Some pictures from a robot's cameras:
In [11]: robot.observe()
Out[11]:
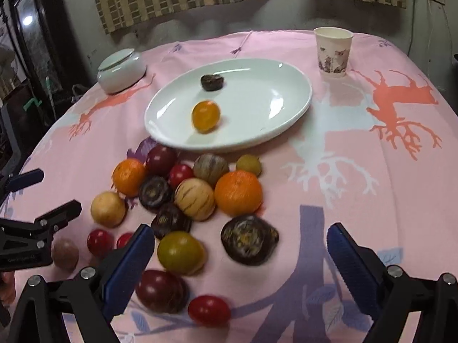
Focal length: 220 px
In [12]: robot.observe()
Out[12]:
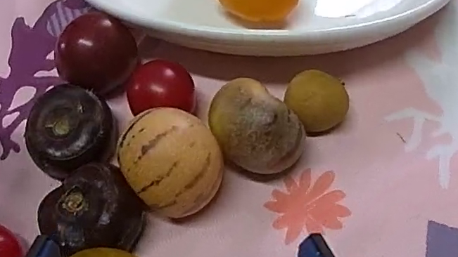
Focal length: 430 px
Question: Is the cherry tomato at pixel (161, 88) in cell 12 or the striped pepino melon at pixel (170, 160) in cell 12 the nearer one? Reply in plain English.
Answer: The striped pepino melon is in front.

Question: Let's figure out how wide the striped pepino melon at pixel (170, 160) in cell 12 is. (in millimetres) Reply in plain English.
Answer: Best guess: 34 mm.

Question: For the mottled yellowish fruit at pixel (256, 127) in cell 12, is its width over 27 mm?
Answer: yes

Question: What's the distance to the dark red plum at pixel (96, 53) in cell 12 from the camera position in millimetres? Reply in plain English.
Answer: Roughly 191 mm from the viewpoint.

